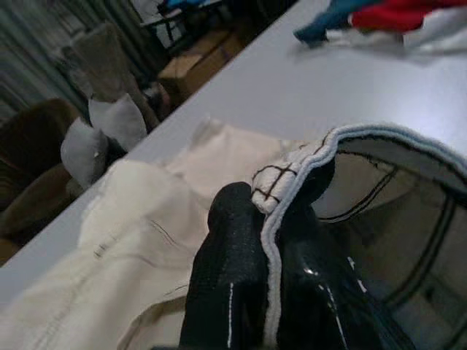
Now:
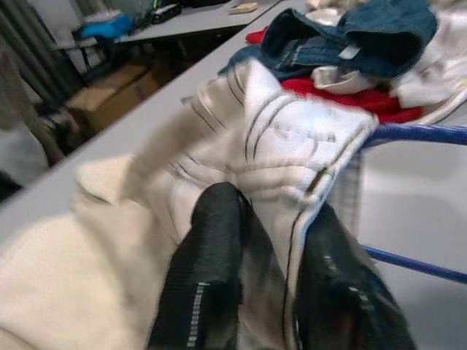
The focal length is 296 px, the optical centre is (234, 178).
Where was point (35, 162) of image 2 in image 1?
[137, 129]
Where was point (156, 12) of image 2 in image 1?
out of view
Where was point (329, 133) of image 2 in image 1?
moved
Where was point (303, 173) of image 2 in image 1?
moved
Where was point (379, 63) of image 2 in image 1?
out of view
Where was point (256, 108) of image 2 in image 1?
moved
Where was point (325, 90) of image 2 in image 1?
out of view
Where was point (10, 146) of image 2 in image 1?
[117, 114]
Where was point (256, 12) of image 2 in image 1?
out of view
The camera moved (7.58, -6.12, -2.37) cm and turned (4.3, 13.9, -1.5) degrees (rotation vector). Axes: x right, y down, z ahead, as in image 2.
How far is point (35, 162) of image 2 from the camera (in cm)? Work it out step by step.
Same point in image 1: (137, 129)
Lens distortion: small
With the camera's turn undone = (137, 129) rotated by (-4.3, -13.9, 1.5) degrees = (52, 143)
Disparity in y = 143 − 162 = -19 px
Pixels from centre = 143 − 178 = -35 px
Depth = (focal length × move down − pixels from centre × move ahead) ÷ disparity = (296 × (-6.12) − (-35) × (-2.37)) ÷ (-19) = (-1811.52 − 82.95) ÷ (-19) = -1894.47 ÷ (-19) = 99.7 cm
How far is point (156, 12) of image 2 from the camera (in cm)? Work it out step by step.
Same point in image 1: out of view, so can't triangulate
Depth by eye ≈ 123.6 cm
